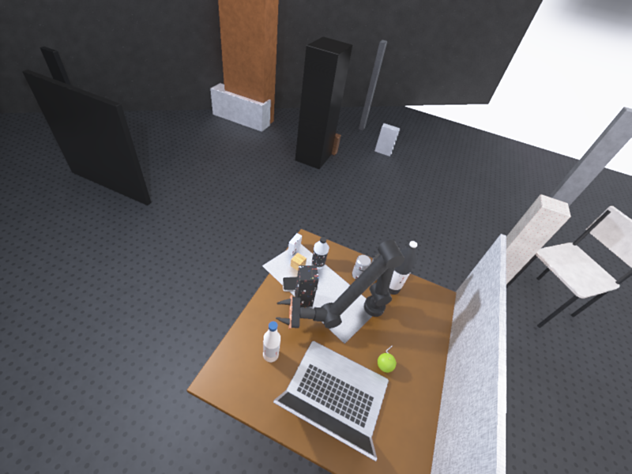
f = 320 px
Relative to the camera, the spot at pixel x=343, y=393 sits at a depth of 1175 mm.
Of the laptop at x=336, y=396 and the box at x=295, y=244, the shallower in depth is the laptop.
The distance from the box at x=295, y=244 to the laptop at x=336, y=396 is 695 mm.
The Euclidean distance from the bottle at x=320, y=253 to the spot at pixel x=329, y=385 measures 562 mm.
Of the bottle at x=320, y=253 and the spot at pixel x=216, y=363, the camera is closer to the spot at pixel x=216, y=363.
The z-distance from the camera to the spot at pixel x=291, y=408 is 971 mm.
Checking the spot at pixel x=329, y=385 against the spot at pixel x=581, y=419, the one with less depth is the spot at pixel x=329, y=385.
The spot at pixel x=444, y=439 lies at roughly 1054 mm from the camera.
